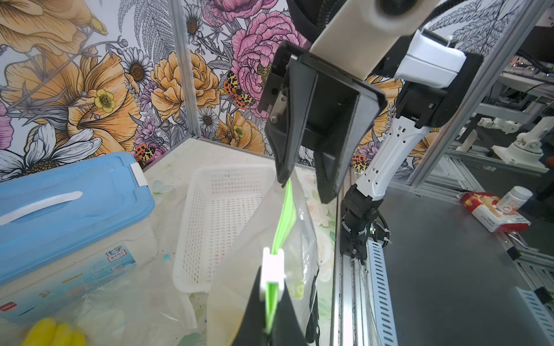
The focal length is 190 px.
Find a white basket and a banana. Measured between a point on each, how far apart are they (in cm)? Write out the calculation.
White basket: at (228, 190), depth: about 65.6 cm
Banana: at (41, 334), depth: about 31.1 cm
Offset across the image: about 28.6 cm
Depth offset = 65.6 - 31.1 = 34.5 cm
Distance = sqrt(offset across the image^2 + depth offset^2) = sqrt(28.6^2 + 34.5^2) = 44.8 cm
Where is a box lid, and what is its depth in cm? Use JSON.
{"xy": [97, 195], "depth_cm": 39.6}
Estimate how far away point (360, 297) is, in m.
0.46
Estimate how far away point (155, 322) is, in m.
0.39
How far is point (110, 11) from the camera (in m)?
0.55
